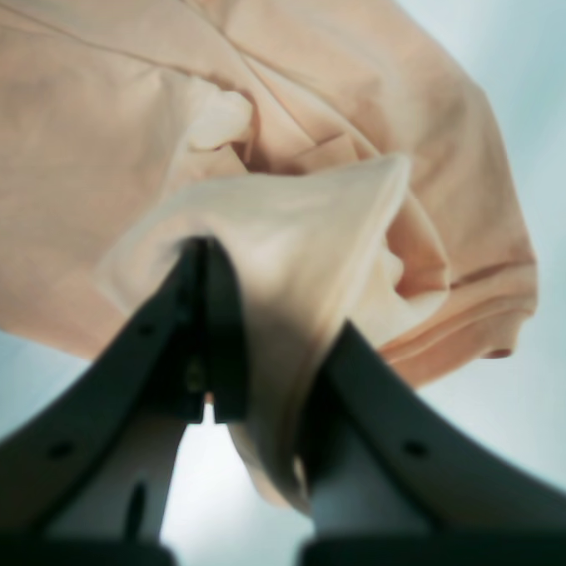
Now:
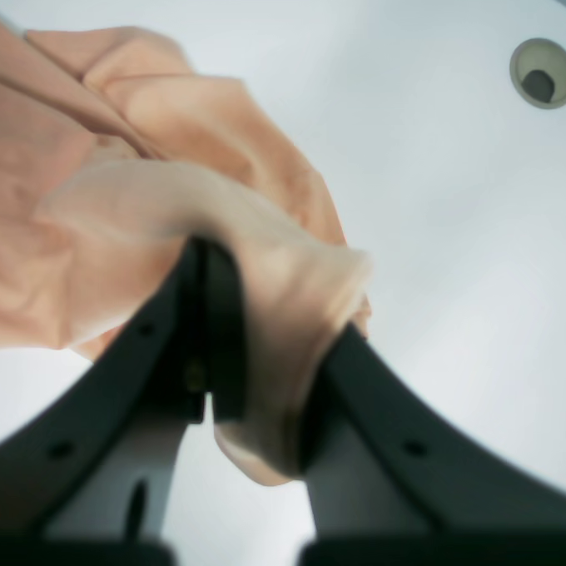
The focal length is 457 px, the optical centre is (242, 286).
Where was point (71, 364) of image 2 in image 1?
hidden
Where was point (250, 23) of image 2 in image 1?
out of view
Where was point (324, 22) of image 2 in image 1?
out of view
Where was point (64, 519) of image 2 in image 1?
on the gripper
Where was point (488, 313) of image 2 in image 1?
out of view
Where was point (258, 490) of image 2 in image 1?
hidden
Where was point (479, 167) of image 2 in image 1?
out of view
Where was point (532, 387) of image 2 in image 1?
out of view
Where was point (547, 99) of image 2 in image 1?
out of view
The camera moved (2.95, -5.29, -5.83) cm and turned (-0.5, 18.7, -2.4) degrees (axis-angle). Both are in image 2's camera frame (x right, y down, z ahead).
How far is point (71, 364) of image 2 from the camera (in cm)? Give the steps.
In image 1: hidden, so can't triangulate
Estimated depth ~ 29.9 cm
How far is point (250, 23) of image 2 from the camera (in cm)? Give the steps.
In image 1: out of view, so can't triangulate
Estimated depth ~ 36.4 cm
